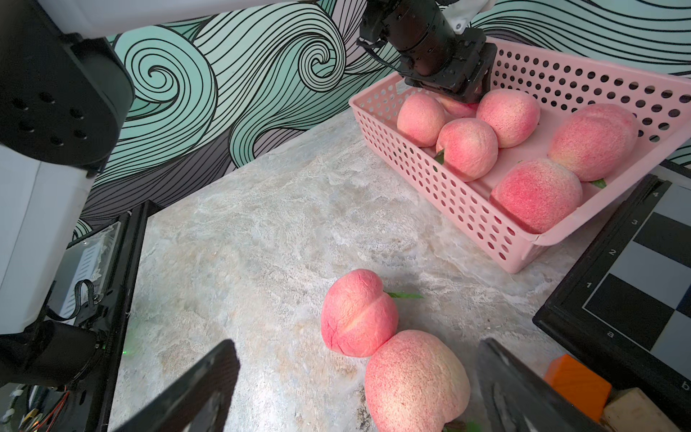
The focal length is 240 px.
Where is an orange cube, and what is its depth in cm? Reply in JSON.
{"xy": [577, 383], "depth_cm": 18.0}
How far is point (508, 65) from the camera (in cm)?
40.2
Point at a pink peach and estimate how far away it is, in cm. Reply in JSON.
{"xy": [509, 110], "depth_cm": 31.4}
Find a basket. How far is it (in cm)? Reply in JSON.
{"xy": [569, 81], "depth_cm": 33.3}
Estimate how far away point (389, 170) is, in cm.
40.2
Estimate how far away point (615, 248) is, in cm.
21.5
